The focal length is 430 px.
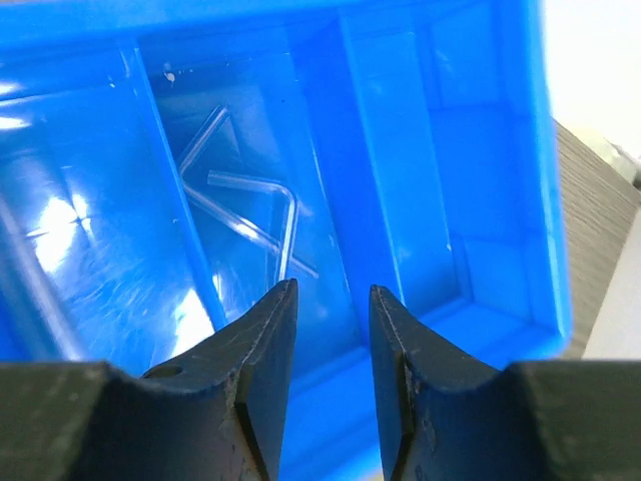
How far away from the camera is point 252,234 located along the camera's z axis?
0.236 meters

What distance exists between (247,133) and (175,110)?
37mm

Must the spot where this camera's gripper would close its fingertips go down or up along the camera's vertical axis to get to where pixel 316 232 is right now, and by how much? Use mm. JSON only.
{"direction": "up", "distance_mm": 22}

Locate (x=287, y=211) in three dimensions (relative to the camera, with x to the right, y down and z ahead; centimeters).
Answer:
(-1.8, -1.6, 24.3)

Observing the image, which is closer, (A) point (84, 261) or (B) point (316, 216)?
(A) point (84, 261)

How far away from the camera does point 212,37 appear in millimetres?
163

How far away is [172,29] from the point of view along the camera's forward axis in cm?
13.6

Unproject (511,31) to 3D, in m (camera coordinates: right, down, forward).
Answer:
(0.090, -0.099, 0.199)

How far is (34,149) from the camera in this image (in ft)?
0.618

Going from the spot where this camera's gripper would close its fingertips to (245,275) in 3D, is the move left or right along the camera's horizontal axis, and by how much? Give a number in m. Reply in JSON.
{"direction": "left", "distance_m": 0.044}

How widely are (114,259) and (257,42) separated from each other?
120mm

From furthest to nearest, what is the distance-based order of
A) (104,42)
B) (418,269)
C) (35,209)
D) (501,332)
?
(418,269) > (501,332) > (35,209) > (104,42)

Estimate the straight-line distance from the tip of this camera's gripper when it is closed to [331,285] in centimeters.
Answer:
11.0

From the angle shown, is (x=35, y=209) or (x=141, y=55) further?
(x=35, y=209)

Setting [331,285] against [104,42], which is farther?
[331,285]

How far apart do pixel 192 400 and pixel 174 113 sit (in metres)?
0.191

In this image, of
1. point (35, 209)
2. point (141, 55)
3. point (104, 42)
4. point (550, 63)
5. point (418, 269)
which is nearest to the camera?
point (104, 42)

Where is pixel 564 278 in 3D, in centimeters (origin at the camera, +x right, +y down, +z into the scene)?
(13.1, 2.0, 22.6)

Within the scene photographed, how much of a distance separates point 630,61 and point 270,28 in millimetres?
250

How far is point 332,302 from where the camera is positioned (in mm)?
261

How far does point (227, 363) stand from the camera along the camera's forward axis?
7.9 centimetres

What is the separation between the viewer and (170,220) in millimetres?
215

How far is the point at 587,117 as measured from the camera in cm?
34.7

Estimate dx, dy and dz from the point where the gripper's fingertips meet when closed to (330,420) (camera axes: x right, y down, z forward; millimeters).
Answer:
(1, 72, 64)

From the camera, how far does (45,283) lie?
199 mm

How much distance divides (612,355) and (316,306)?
0.309 metres

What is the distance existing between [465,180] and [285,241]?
0.377 feet
